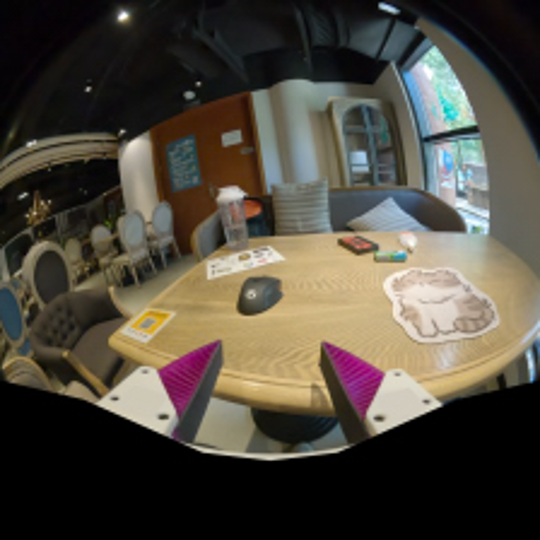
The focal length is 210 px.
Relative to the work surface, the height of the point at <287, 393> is 0.0 centimeters.
